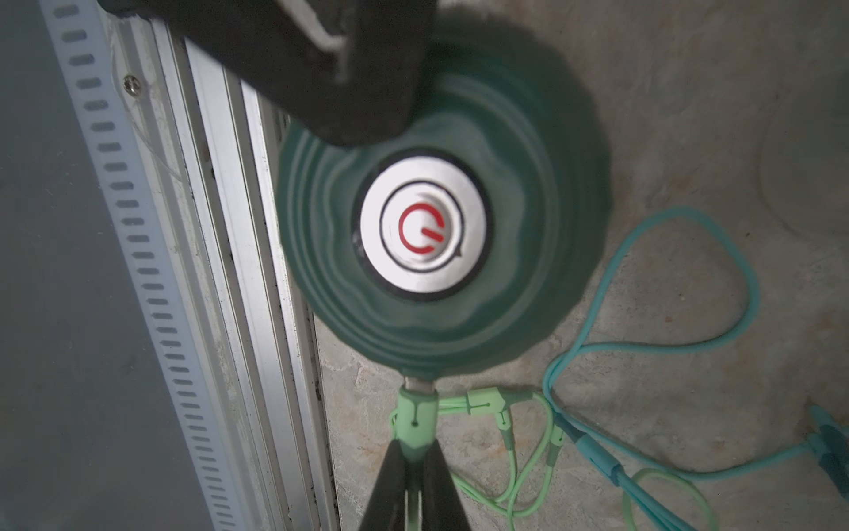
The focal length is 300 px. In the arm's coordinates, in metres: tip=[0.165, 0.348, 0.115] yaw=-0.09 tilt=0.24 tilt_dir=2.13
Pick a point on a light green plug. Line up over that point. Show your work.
Light green plug: at (416, 413)
Where the gripper would land: (436, 322)
Gap right in the image ≈ 0.003 m
Gap up in the image ≈ 0.021 m, ignoring height (the point only appears below the landing spot because of the viewpoint)
Image right, in the arm's axes = (cos(yaw), sin(yaw)) = (cos(-0.09), sin(-0.09)) = (0.996, -0.090)
Image up, in the arm's axes = (-sin(yaw), cos(yaw)) = (0.090, 0.996)
Move = gap right · image right + gap up · image up = 0.003 · (0.996, -0.090) + 0.021 · (0.090, 0.996) = (0.005, 0.021) m
Target = tip + move = (0.165, 0.348) + (0.005, 0.021) = (0.170, 0.369) m
Distance to move = √(0.005² + 0.021²) = 0.022 m
Lined up already (within 0.02 m)? 0.022 ≥ 0.02, so no
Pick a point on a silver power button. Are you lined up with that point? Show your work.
Silver power button: at (421, 230)
Where the gripper would land: (436, 322)
Gap right in the image ≈ 0.004 m
Gap up in the image ≈ 0.068 m
Image right, in the arm's axes = (cos(yaw), sin(yaw)) = (cos(-0.09), sin(-0.09)) = (0.996, -0.090)
Image up, in the arm's axes = (-sin(yaw), cos(yaw)) = (0.090, 0.996)
Move = gap right · image right + gap up · image up = 0.004 · (0.996, -0.090) + 0.068 · (0.090, 0.996) = (0.010, 0.067) m
Target = tip + move = (0.165, 0.348) + (0.010, 0.067) = (0.175, 0.415) m
Distance to move = √(0.010² + 0.067²) = 0.068 m
Lined up (within 0.02 m)? 0.068 ≥ 0.02, so no
